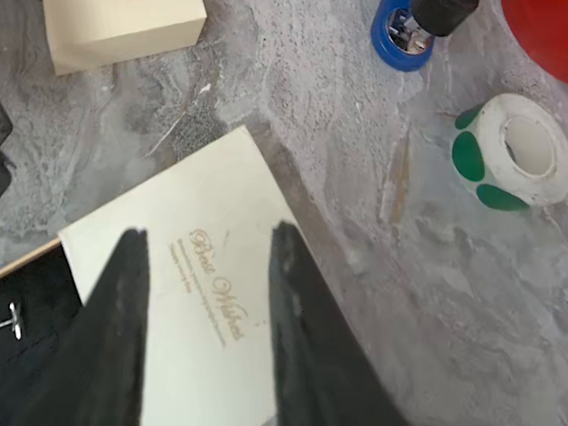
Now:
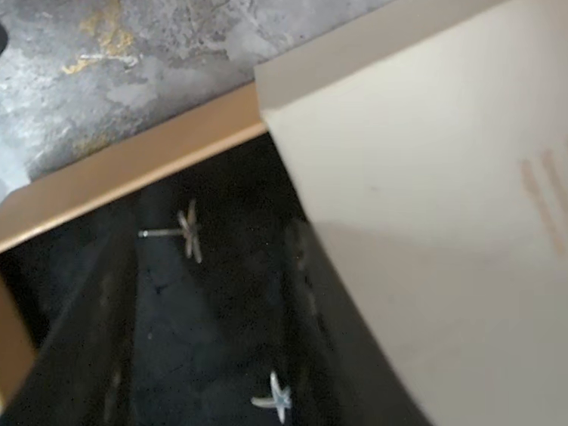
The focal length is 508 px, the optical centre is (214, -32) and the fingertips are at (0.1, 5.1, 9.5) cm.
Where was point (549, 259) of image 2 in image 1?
[184, 293]
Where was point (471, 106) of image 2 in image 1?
[148, 219]
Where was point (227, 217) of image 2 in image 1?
[38, 315]
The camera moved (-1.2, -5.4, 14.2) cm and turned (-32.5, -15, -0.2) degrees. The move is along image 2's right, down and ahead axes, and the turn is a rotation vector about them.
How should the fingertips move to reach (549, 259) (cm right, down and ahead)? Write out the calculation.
Same point in image 1: (184, 293)
Lens distortion: small
Corrected for the turn = (184, 293) rotated by (32.5, 15, 0.2) degrees = (315, -30)
Shift in y = -30 - 259 = -289 px
Pixels from centre = -30 - (-32) = 2 px
Depth = (focal length · move down - pixels from centre · move ahead) / shift = (508 · (-5.4) - 2 · 14.2) / (-289) = (-2743.2 - 28.4) / (-289) = -2771.6 / (-289) = 9.6 cm
Right of the camera ≈ 6.4 cm
Down from the camera ≈ 5.1 cm
From the fingertips = (right, down, depth) - fingertips = (6.4, 5.1, 9.6) - (0.1, 5.1, 9.5) = (6.3, 0.0, 0.1) cm
Between the fingers? no
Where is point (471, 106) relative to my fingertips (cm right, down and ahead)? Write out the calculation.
Same point in image 1: (148, 219)
Lens distortion: small, but non-square pixels can throw off triangulation
Depth ≈ 8.7 cm
Right of the camera ≈ 4.4 cm
Down from the camera ≈ 2.2 cm
From the fingertips = (right, down, depth) - fingertips = (4.4, 2.2, 8.7) - (0.1, 5.1, 9.5) = (4.3, -2.9, -0.8) cm
Between the fingers? no
